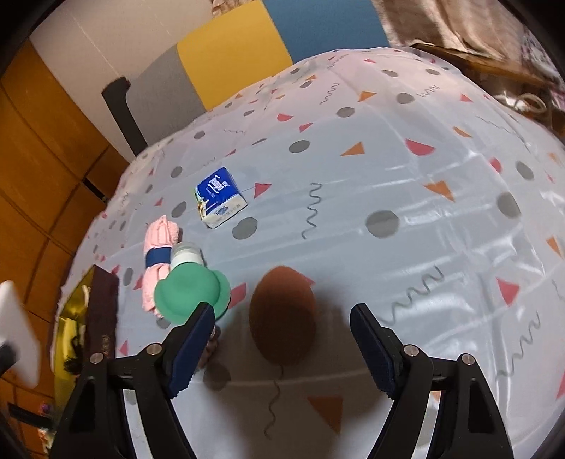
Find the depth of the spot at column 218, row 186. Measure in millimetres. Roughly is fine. about 245 mm
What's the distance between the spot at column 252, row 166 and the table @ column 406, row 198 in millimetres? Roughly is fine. about 206 mm
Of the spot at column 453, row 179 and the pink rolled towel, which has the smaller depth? the spot at column 453, row 179
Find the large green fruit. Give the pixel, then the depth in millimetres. not in this picture
